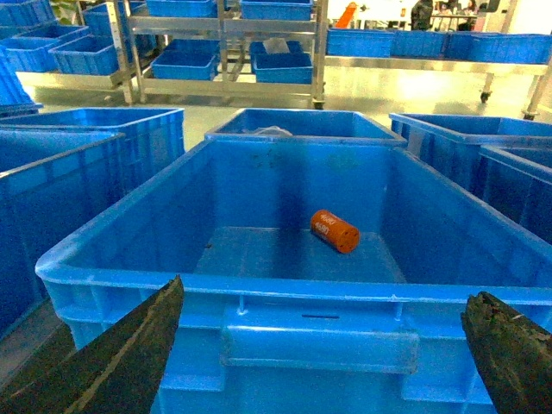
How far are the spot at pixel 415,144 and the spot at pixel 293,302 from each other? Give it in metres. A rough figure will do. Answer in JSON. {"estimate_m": 0.75}
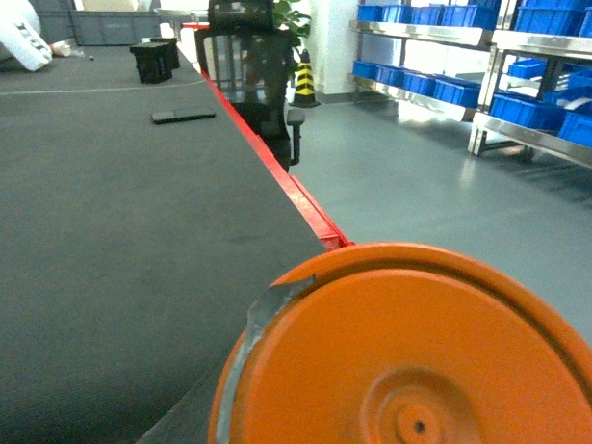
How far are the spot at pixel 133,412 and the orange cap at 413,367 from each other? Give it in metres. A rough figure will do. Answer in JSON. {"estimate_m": 0.33}
